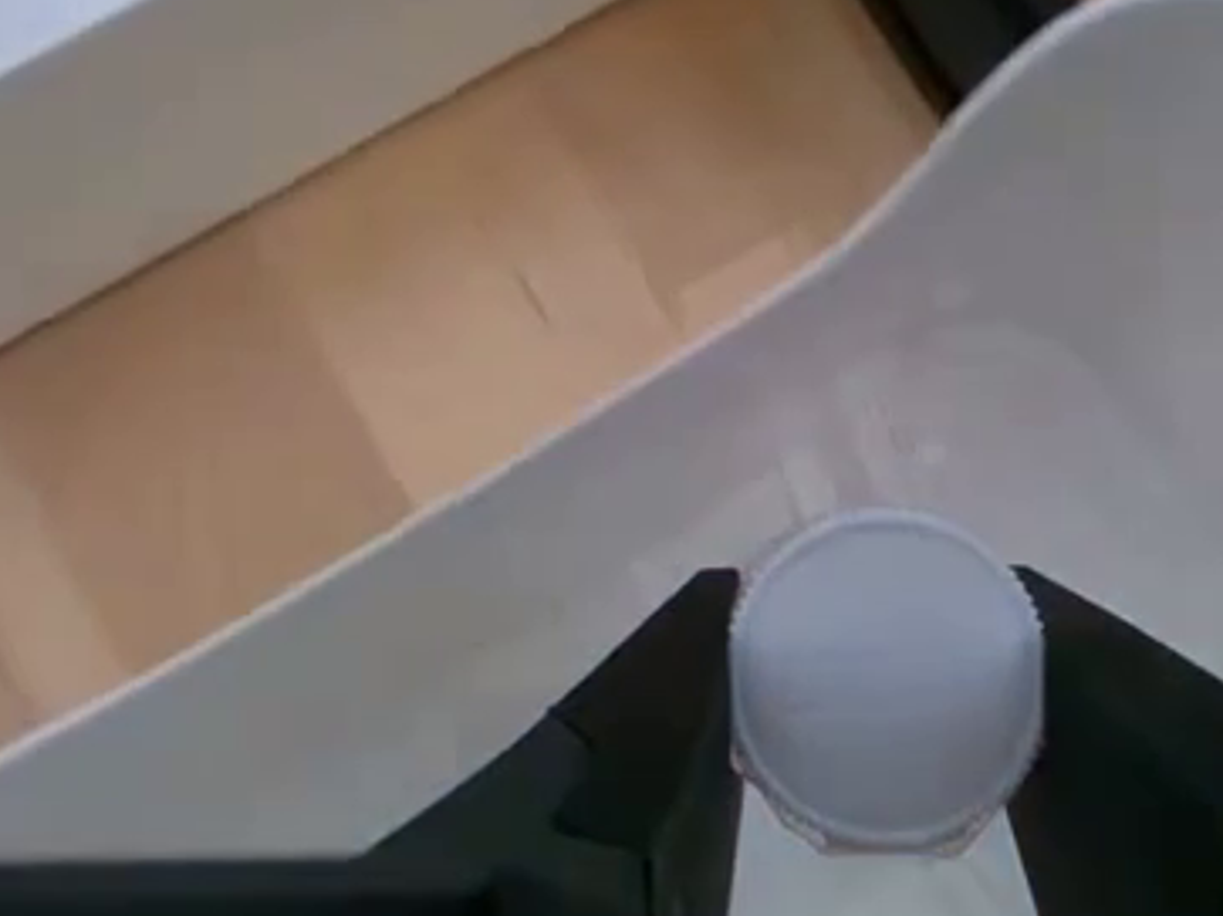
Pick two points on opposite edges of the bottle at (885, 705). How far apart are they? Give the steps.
Physical size ≈ 2.6 cm
Edges: (885, 512), (885, 853)
Size in pixels = 853 − 512 = 341 px
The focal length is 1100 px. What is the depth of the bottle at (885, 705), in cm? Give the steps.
Distance = focal length × physical size ÷ size in pixels = 1100 × 2.6 ÷ 341 = 8.4 cm
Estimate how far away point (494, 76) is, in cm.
16.8
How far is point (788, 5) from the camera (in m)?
0.170
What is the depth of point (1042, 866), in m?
0.091
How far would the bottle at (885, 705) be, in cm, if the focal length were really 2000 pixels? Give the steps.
Distance = focal length × physical size ÷ size in pixels = 2000 × 2.6 ÷ 341 = 15.2 cm
